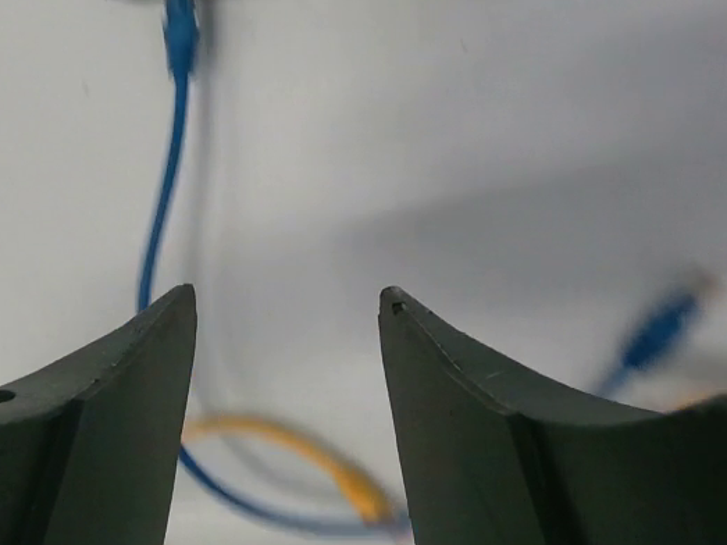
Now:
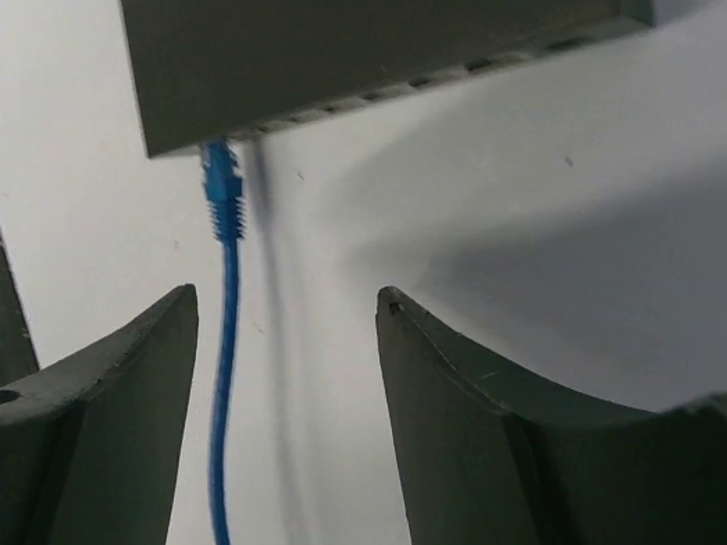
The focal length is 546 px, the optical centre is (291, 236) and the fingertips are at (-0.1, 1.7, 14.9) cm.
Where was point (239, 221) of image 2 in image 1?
[193, 63]
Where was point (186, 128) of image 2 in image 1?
out of view
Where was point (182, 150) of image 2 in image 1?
out of view
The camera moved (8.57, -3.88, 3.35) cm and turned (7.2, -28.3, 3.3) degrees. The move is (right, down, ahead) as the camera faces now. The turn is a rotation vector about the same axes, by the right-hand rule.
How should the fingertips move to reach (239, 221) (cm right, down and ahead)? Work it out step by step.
Match in image 1: (193, 63)
Lens distortion: small
With the camera's turn undone = (193, 63) rotated by (-7.2, 28.3, -3.3) degrees = (461, 131)
Shift in x = 461 − 239 = 222 px
Pixels from centre = 461 − 291 = 170 px
Depth = (focal length × move right − pixels from centre × move ahead) / shift = (546 × 8.57 − 170 × 3.35) / 222 = (4679.22 − 569.5) / 222 = 4109.72 / 222 = 18.5 cm
Right of the camera = (x − centre x) × depth / focal length = (239 − 291) × 18.5 / 546 = -1.8 cm
Down from the camera = (y − centre y) × depth / focal length = (221 − 236) × 18.5 / 546 = -0.5 cm
From the fingertips = (right, down, depth) − fingertips = (-1.8, -0.5, 18.5) − (-0.1, 1.7, 14.9) = (-1.7, -2.2, 3.6) cm
Between the fingers? no
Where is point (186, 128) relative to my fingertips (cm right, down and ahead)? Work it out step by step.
Match in image 1: out of view, so can't triangulate
Estimated depth ≈ 18.0 cm
Right of the camera = (x − centre x) × depth / focal length = (186 − 291) × 18.0 / 546 = -3.5 cm
Down from the camera = (y − centre y) × depth / focal length = (128 − 236) × 18.0 / 546 = -3.6 cm
From the fingertips = (right, down, depth) − fingertips = (-3.5, -3.6, 18.0) − (-0.1, 1.7, 14.9) = (-3.4, -5.3, 3.1) cm
Between the fingers? no
